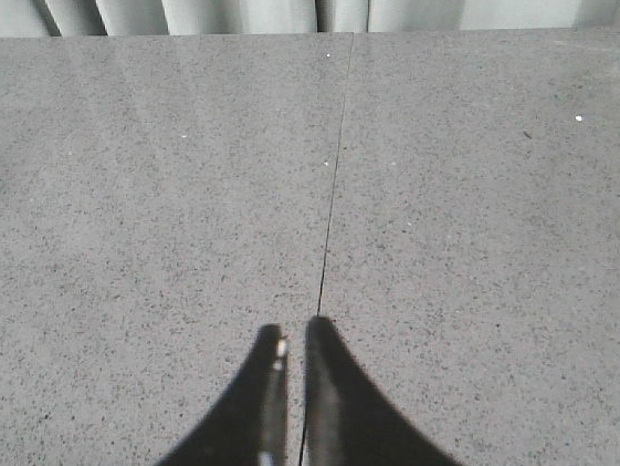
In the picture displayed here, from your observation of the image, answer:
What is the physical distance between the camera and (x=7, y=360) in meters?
0.378

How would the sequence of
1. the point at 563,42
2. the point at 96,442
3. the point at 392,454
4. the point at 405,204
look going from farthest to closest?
1. the point at 563,42
2. the point at 405,204
3. the point at 96,442
4. the point at 392,454

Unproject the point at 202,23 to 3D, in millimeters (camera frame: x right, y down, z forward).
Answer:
(-133, -258, 663)

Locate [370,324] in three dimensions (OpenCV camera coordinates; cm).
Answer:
(4.2, 6.3, 37.8)

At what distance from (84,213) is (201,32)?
12.31 inches

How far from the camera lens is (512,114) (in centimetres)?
51.5

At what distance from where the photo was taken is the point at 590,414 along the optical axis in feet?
1.079

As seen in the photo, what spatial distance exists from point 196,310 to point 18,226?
0.633ft

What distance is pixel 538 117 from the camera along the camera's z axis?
508mm

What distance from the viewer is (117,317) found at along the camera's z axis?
396mm

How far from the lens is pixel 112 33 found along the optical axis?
687 mm

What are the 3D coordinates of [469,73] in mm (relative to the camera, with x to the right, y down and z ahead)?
(163, -164, 563)

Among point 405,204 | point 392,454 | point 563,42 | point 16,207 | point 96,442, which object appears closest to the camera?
point 392,454

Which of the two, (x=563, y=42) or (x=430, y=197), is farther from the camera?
(x=563, y=42)

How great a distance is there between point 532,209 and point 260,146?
9.55 inches

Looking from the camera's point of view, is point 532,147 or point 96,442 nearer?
point 96,442

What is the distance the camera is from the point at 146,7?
26.96 inches

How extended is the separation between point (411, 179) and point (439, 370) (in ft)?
0.576

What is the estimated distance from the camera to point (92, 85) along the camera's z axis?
1.982ft

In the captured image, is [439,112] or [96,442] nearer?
[96,442]

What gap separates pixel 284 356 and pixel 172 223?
37.7 centimetres

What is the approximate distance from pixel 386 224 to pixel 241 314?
5.37 inches

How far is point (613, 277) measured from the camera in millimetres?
390
